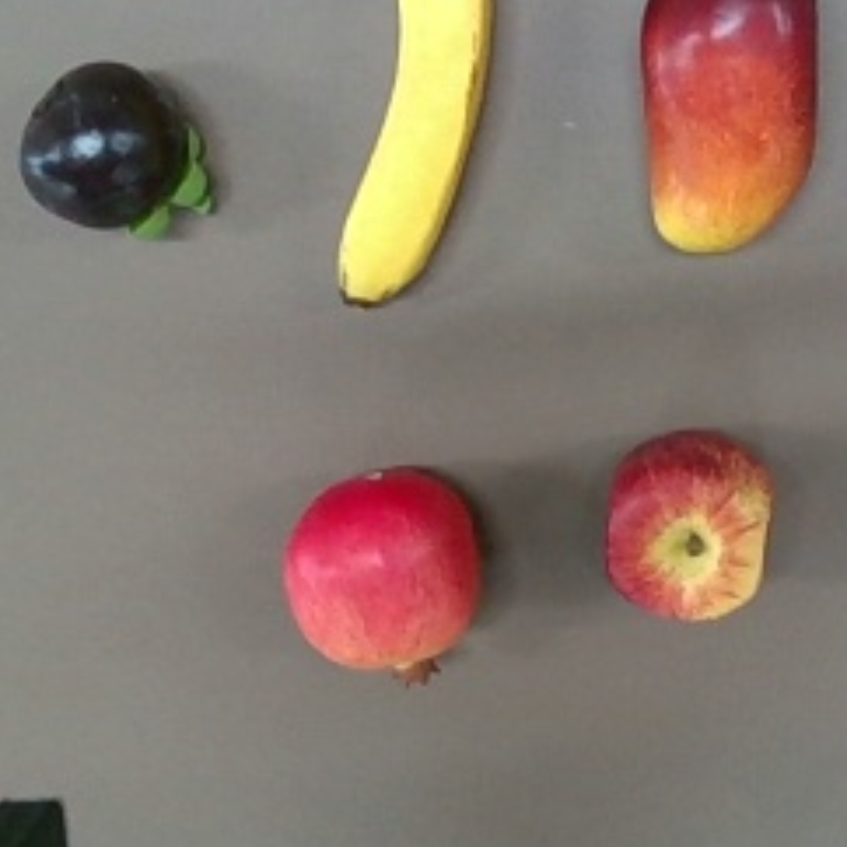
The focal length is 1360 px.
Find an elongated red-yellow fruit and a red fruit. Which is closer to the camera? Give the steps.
Elongated red-yellow fruit: pixel (729, 36), depth ≈ 46.3 cm
Red fruit: pixel (386, 561), depth ≈ 51.6 cm
Comparison: 46.3 < 51.6
Answer: elongated red-yellow fruit
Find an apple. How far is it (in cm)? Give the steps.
Pixel: (687, 505)
Endpoints: (677, 616), (699, 432)
Apparent size = √((699 − 677)² + (616 − 432)²) = 185 px
Real size ≈ 7.0 cm
Depth = focal length × real size ÷ apparent size = 1360 × 7.0 ÷ 185 = 51.5 cm
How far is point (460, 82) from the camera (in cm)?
49.5
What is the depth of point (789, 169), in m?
0.487
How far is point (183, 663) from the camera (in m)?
0.603
